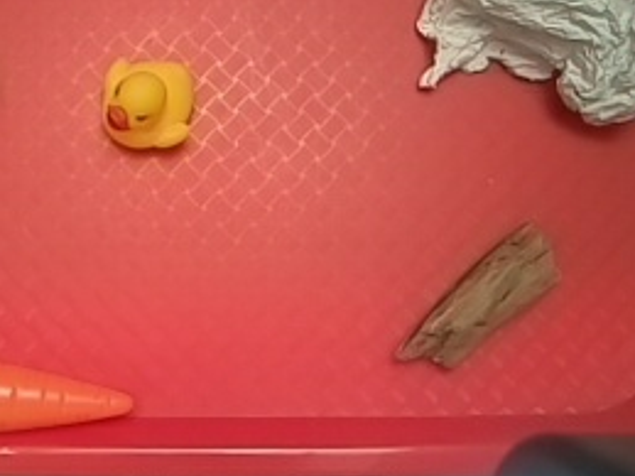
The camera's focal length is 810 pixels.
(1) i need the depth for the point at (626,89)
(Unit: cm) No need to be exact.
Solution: 30 centimetres or so.
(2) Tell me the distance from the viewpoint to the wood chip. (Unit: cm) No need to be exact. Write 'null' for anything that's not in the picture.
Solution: The camera is 30 centimetres from the wood chip.
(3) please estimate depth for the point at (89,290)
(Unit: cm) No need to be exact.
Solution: I'd estimate 28 centimetres.
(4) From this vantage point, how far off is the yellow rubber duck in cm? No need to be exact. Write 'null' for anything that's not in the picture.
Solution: I'd say 27 centimetres.
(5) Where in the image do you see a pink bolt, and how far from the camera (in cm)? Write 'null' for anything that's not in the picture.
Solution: null
